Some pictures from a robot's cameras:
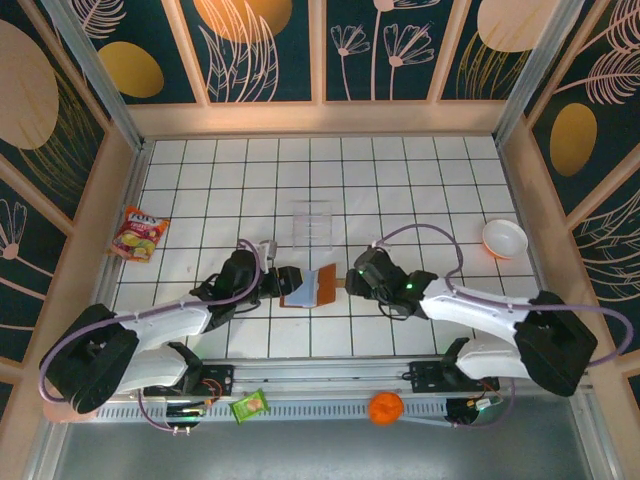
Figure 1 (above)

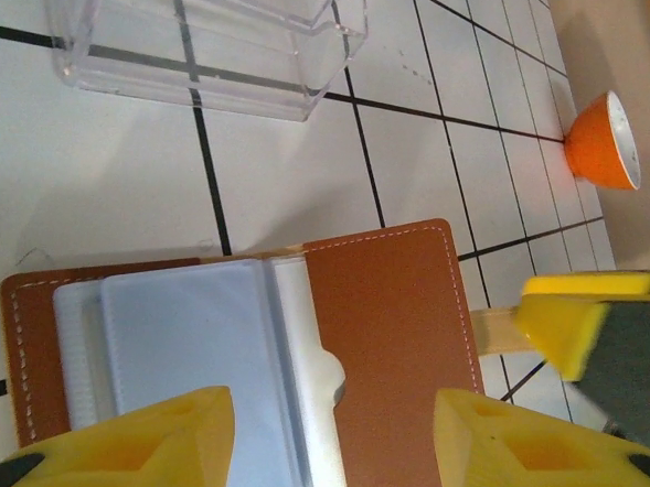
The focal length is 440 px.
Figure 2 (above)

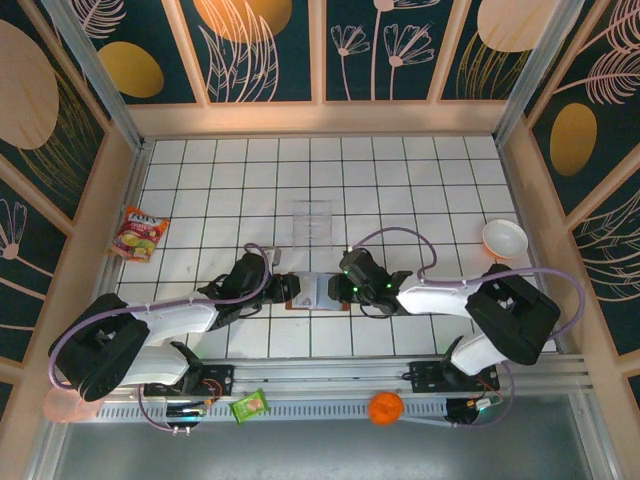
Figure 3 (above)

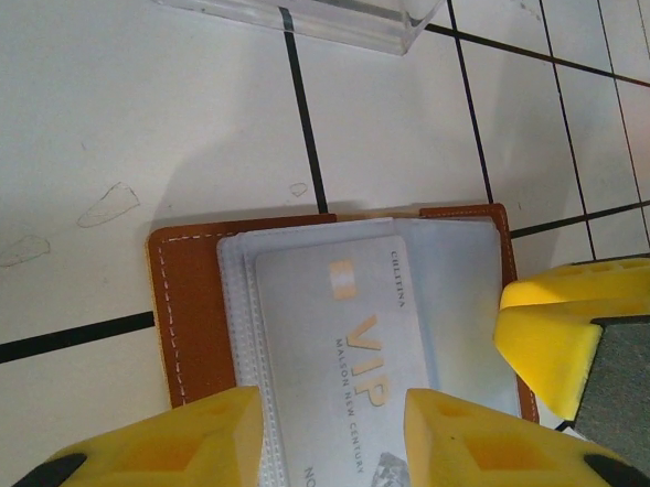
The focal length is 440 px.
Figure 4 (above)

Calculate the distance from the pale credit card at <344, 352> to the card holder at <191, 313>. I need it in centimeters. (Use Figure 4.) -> 4.5 cm
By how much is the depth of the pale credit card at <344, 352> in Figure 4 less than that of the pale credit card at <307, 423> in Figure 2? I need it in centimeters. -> 3.0 cm
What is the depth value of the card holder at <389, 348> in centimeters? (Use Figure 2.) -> 16.5 cm
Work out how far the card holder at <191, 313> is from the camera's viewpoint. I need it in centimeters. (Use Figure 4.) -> 11.2 cm
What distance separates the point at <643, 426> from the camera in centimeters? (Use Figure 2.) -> 15.6 cm
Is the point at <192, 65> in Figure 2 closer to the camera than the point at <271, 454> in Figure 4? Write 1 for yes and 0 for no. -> 0
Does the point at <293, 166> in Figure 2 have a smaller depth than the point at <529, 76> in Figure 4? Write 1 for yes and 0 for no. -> 1
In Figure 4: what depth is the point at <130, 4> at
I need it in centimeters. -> 11.8 cm
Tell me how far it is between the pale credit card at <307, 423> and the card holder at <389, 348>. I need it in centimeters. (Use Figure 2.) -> 4.1 cm
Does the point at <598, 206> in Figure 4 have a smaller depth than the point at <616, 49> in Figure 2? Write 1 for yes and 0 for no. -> 1
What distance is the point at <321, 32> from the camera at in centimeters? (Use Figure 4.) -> 15.6 cm
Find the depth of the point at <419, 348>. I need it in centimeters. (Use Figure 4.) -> 14.0 cm
